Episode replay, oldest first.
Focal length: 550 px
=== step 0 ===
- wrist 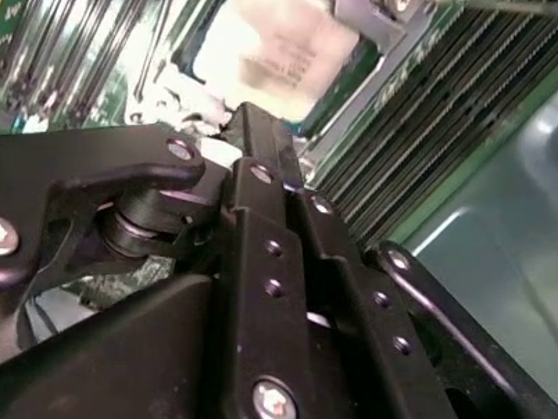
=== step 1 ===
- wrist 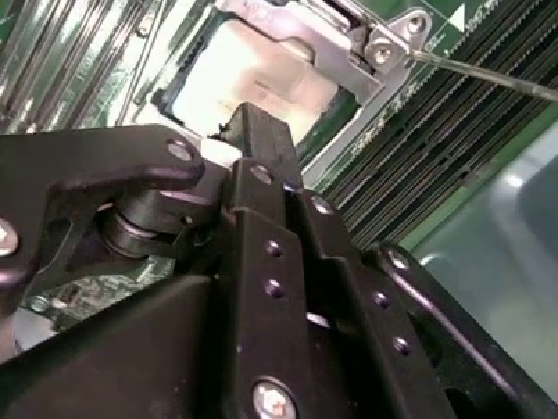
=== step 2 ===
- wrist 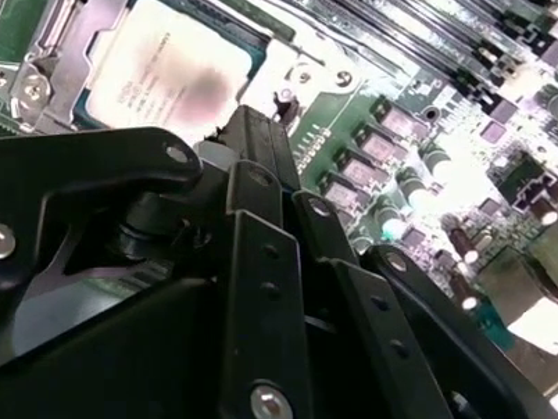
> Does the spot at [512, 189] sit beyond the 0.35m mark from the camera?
no
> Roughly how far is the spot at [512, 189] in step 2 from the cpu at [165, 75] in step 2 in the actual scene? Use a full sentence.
The spot at [512, 189] in step 2 and the cpu at [165, 75] in step 2 sit about 0.12m from each other.
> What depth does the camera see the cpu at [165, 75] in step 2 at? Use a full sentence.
Relative to the camera, the cpu at [165, 75] in step 2 sits at a depth of 0.16m.
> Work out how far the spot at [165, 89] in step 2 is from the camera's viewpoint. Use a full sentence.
The distance from the camera to the spot at [165, 89] in step 2 is 0.16m.
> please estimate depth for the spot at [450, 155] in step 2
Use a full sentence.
The distance between the lens and the spot at [450, 155] in step 2 is 0.19m.
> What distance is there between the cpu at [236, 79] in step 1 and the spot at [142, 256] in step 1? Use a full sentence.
A string stretched from the cpu at [236, 79] in step 1 to the spot at [142, 256] in step 1 would measure 0.08m.
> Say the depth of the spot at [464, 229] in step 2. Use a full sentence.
From the look of it, the spot at [464, 229] in step 2 is 0.21m from the camera.
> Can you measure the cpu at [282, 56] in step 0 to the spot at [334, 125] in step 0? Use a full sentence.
The cpu at [282, 56] in step 0 and the spot at [334, 125] in step 0 are 0.03m apart.
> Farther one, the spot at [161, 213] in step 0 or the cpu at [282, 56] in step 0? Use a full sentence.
Measured from the camera, the farther of the spot at [161, 213] in step 0 and the cpu at [282, 56] in step 0 is the cpu at [282, 56] in step 0.
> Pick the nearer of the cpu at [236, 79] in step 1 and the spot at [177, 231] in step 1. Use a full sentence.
Comparing the cpu at [236, 79] in step 1 with the spot at [177, 231] in step 1, the nearer to the camera is the spot at [177, 231] in step 1.
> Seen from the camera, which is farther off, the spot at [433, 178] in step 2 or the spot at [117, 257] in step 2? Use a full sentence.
Ranking the spot at [433, 178] in step 2 and the spot at [117, 257] in step 2 by depth, the farther comes out as the spot at [433, 178] in step 2.
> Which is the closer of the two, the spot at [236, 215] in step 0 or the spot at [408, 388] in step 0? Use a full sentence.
Of the spot at [408, 388] in step 0 and the spot at [236, 215] in step 0, the one nearer the lens is the spot at [408, 388] in step 0.
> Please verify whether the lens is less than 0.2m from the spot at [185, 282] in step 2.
yes
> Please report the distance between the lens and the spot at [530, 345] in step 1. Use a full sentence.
In camera coordinates, the spot at [530, 345] in step 1 has a depth of 0.17m.
